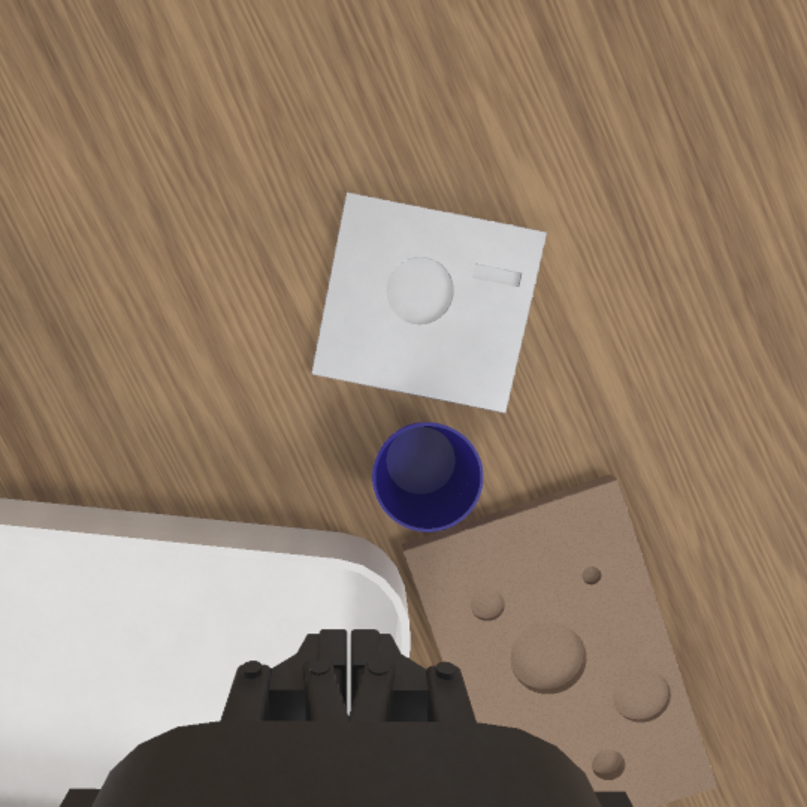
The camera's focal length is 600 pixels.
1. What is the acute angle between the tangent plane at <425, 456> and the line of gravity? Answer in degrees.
90
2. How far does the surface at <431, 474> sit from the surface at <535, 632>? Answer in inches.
4
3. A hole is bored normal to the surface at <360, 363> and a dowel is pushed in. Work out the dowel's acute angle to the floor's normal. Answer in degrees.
0
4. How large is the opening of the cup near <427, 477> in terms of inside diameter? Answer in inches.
2
